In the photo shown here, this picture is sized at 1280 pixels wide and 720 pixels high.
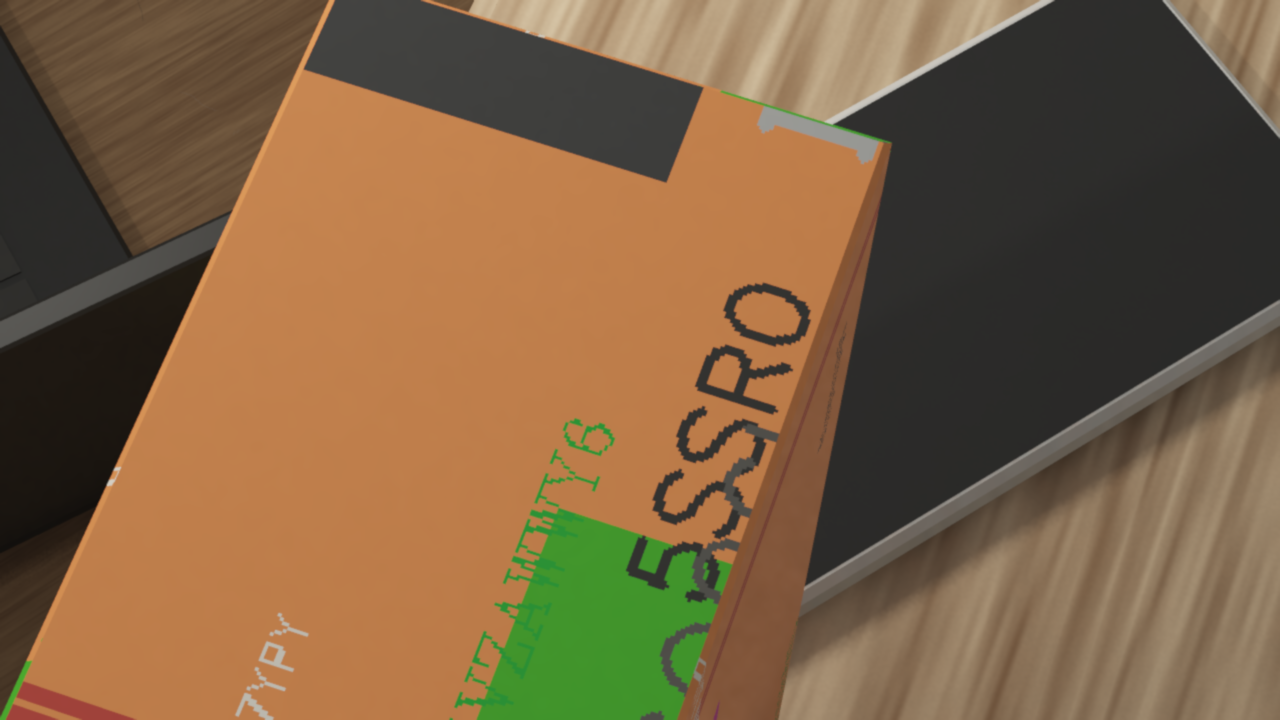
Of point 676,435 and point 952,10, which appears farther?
point 952,10

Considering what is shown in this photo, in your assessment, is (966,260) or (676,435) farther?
(966,260)

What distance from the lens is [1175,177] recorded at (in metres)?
0.588

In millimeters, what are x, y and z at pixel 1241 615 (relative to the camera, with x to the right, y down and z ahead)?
(100, 42, 560)

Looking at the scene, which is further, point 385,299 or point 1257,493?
point 1257,493

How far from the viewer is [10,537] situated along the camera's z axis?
1005mm

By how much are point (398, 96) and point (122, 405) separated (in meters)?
0.562

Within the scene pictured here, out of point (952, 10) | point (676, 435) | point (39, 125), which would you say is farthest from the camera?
point (39, 125)

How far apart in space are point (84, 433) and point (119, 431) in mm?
20

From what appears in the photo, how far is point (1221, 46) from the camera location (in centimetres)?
61.0

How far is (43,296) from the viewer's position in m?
1.044

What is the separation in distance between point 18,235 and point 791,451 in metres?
0.711

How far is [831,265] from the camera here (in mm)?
371

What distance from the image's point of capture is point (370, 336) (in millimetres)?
365

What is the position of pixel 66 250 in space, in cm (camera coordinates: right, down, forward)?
(-17.9, -3.4, 105.2)

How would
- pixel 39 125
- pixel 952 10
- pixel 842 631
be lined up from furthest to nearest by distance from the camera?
1. pixel 39 125
2. pixel 952 10
3. pixel 842 631

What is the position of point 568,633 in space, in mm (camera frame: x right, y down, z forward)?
(-7, 28, 350)

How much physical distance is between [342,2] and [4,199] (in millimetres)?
695

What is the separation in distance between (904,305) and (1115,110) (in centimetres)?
5.5

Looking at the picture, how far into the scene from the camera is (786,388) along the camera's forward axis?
0.364m

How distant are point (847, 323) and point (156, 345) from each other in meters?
0.509

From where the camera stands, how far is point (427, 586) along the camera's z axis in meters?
0.352

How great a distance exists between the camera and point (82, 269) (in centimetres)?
104.9
